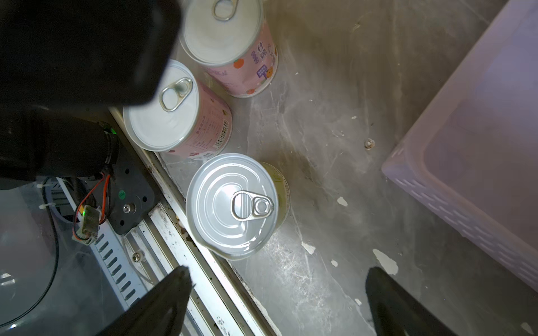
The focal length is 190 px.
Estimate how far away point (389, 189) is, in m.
0.177
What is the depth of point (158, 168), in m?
0.230
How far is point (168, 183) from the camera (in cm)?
22.6
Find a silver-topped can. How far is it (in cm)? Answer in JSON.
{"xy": [234, 209], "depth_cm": 14.3}
